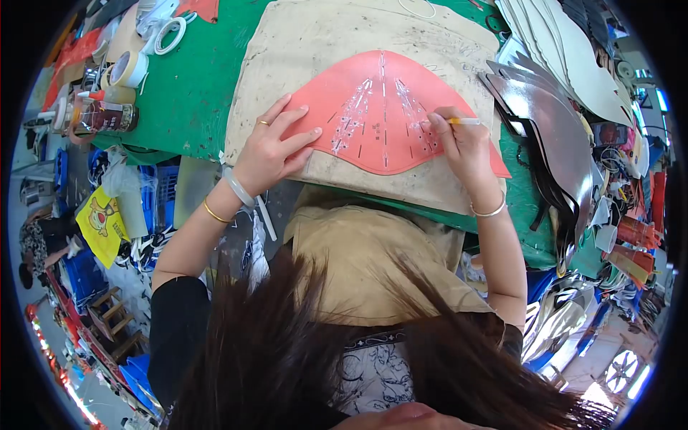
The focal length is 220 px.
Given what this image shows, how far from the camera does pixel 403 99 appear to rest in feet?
0.88

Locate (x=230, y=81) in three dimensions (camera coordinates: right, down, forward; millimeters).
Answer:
(-191, -226, 278)

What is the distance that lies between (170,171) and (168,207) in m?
0.17

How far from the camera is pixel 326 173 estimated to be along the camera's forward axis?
0.30 metres

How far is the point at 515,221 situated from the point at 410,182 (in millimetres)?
248

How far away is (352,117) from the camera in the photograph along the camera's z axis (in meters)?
0.28

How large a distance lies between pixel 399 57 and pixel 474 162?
0.617 ft

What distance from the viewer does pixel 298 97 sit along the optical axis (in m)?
0.27

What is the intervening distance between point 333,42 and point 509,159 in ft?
1.16

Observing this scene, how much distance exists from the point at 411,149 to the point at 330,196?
20.9 centimetres

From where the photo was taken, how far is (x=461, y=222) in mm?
336

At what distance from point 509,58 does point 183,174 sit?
1094 mm

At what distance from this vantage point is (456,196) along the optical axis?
30.3 cm

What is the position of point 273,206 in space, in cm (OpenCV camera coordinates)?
(-34.5, -5.0, 102.2)

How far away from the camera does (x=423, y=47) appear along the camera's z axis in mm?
247

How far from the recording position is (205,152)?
0.31 metres

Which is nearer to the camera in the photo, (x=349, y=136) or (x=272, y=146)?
(x=272, y=146)

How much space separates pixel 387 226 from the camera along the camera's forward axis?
257 millimetres

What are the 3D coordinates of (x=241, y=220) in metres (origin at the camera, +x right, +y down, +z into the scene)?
(-0.519, 0.017, 1.014)
